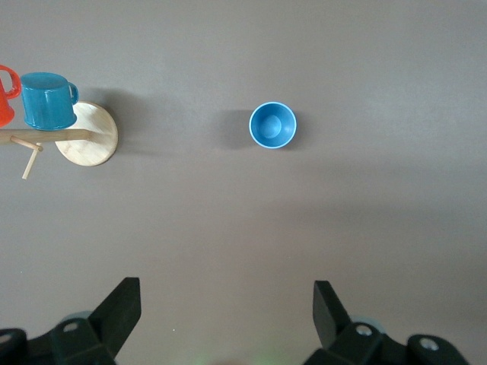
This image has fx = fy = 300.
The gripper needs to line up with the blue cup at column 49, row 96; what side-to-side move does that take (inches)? Just about 11.3 in to the left.
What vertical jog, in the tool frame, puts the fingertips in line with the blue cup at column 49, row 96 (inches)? The gripper should go 6.8 in up.
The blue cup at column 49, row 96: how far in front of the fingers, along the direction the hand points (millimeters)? Around 295 mm forward.
